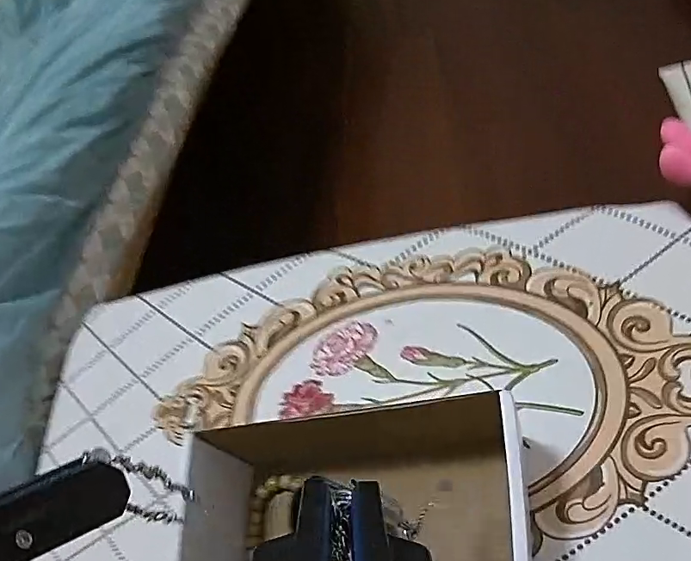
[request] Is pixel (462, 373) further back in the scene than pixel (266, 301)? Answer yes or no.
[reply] No.
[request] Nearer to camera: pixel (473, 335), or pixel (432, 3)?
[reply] Pixel (473, 335).
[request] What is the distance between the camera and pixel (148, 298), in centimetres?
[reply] 47.5 cm.
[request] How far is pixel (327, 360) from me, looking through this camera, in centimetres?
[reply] 35.9 cm.
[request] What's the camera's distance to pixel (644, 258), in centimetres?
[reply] 30.7 cm.
